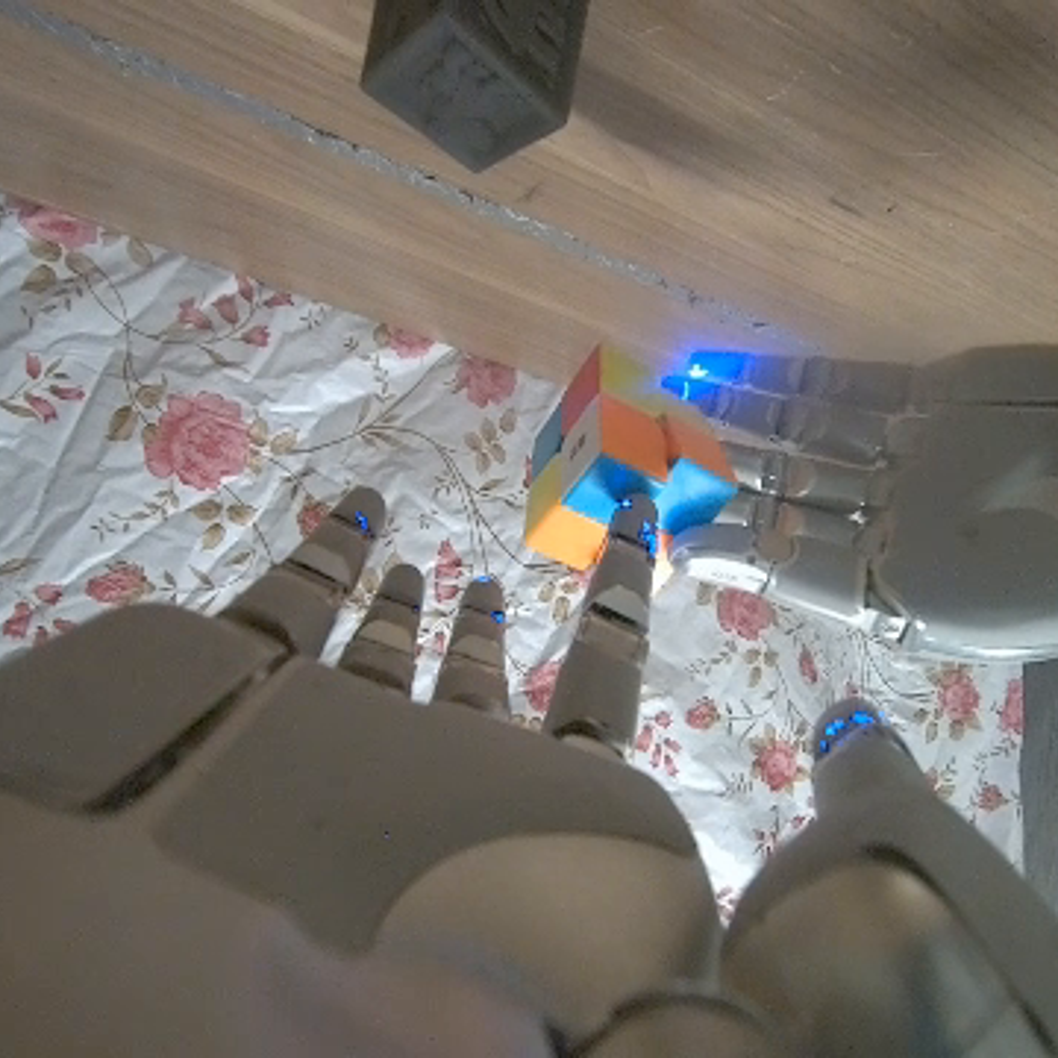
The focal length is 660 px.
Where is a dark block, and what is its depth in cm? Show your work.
Pixel: (474, 66)
Opposite edges: (362, 86), (574, 86)
Apparent span = 574 - 362 = 212 px
Physical span: about 7.2 cm
Depth = focal length * physical span / apparent span = 660 * 7.2 / 212 = 22.4 cm
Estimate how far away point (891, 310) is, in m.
0.41
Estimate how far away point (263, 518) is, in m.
0.59
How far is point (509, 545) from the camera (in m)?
0.66
